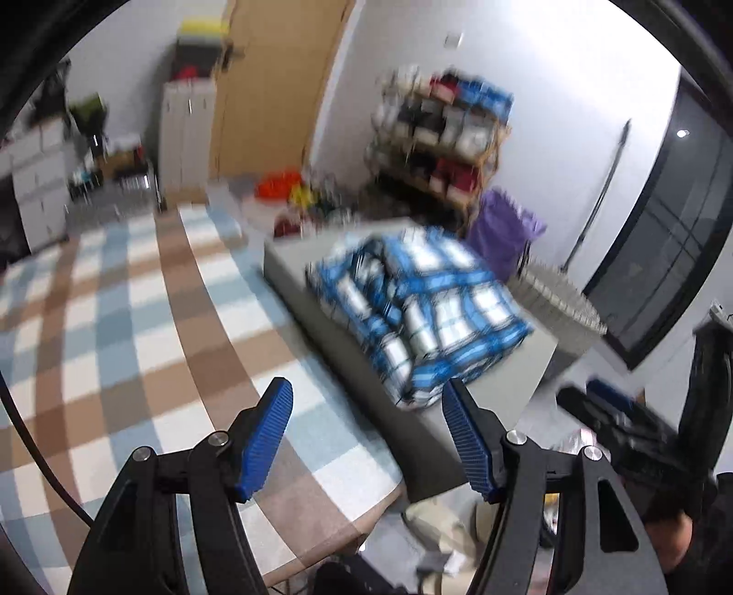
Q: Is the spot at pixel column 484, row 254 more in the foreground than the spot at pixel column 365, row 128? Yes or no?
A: yes
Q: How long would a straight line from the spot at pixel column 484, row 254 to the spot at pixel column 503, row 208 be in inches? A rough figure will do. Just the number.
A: 9
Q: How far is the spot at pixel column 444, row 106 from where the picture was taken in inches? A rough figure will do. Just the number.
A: 39
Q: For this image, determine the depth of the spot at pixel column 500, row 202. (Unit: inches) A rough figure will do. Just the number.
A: 41
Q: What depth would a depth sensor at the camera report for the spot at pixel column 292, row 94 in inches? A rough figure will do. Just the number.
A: 57
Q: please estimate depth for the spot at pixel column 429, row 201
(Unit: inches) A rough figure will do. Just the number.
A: 54
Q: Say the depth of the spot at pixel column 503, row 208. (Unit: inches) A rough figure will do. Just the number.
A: 40
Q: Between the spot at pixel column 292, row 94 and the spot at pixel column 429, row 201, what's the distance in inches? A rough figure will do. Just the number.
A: 48
